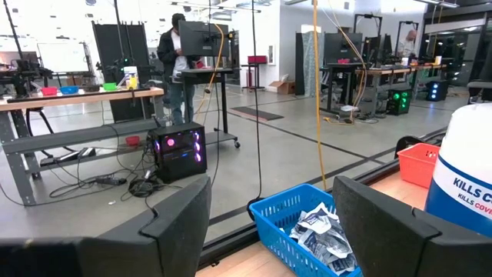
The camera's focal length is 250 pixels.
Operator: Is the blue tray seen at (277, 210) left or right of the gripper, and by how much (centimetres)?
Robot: 3.2cm to the right
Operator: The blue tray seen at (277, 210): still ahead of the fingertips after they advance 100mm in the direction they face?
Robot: yes
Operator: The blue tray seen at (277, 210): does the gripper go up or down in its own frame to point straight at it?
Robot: down
